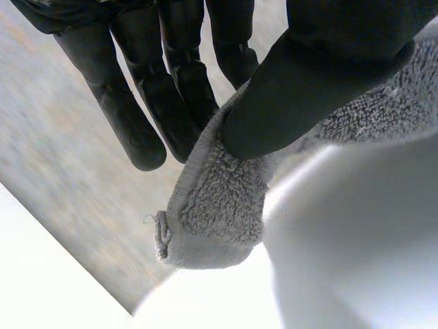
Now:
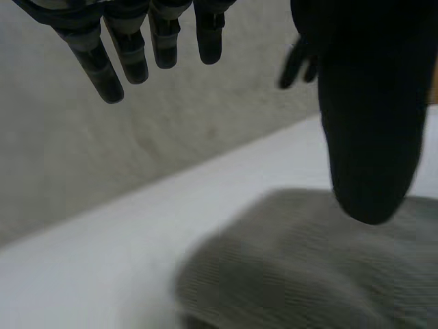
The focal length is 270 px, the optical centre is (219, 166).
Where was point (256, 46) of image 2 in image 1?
out of view
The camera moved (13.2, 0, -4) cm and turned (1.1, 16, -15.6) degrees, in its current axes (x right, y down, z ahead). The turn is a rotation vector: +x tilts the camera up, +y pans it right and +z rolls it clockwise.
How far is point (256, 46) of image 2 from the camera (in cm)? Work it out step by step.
Same point in image 1: out of view, so can't triangulate
Depth ≈ 74.1 cm
